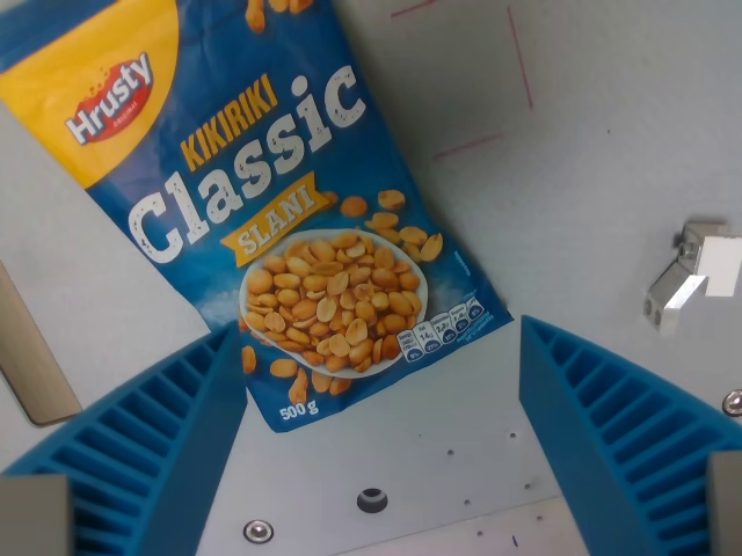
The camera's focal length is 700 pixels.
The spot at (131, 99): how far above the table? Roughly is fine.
It's 3 cm up.
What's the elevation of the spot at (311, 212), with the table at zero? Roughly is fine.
It's 4 cm up.
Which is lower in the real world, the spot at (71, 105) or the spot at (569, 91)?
The spot at (569, 91) is lower.
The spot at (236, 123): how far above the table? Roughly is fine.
Its height is 4 cm.
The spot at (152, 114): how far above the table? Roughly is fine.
It's 3 cm up.
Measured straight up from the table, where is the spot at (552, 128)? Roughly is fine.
It's 0 cm up.
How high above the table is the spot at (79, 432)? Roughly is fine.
It's 24 cm up.
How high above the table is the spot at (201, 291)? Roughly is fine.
It's 3 cm up.
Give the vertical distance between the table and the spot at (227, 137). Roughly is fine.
Its height is 4 cm.
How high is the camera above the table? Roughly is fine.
The camera is at 33 cm.
